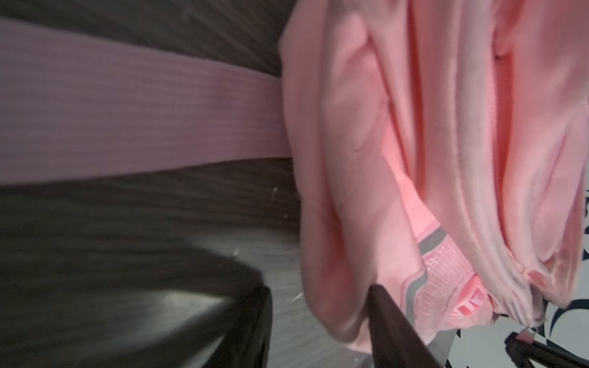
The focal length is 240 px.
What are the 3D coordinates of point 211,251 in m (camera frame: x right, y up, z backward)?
(-0.026, -0.020, -0.081)

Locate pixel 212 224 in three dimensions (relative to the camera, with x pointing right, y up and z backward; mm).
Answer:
(-25, -12, -78)

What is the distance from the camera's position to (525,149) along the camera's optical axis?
84 mm

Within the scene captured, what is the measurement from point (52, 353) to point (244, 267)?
0.156ft

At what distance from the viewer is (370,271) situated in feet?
0.276

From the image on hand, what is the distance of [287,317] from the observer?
4.61 inches

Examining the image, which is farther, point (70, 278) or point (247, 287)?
point (247, 287)

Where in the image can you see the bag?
(340, 256)

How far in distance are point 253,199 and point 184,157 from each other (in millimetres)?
27

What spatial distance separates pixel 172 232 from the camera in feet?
0.233

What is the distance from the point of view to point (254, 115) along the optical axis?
7.6 centimetres

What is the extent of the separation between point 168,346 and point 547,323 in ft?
2.687

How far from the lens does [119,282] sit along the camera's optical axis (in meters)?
0.067

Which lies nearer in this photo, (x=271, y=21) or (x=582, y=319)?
(x=271, y=21)

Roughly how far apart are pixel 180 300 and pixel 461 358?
2.786 ft

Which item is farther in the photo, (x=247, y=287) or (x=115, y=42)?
(x=247, y=287)

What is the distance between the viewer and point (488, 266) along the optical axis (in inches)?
4.49

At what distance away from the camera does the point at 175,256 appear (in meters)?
0.074
